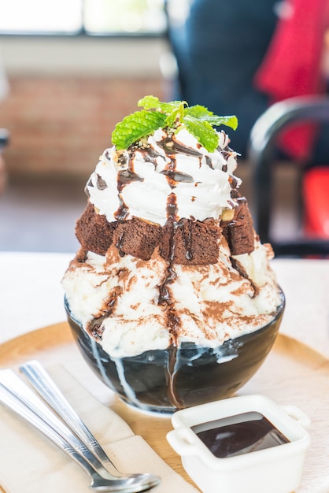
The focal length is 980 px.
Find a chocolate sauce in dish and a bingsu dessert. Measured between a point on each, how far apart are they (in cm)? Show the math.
Chocolate sauce in dish: pixel (239, 435), depth ≈ 62.8 cm
Bingsu dessert: pixel (168, 252), depth ≈ 67.4 cm
Gap in the image plane ≈ 12.5 cm
Depth gap = 67.4 - 62.8 = 4.6 cm
Total distance = sqrt(gap in the image plane^2 + depth gap^2) = sqrt(12.5^2 + 4.6^2) = 13.3 cm
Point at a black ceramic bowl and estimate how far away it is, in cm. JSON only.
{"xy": [179, 368], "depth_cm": 66.8}
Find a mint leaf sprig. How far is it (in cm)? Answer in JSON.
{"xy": [170, 120], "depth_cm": 69.0}
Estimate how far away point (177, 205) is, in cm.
67.1
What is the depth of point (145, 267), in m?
0.67
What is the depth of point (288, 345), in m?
0.82
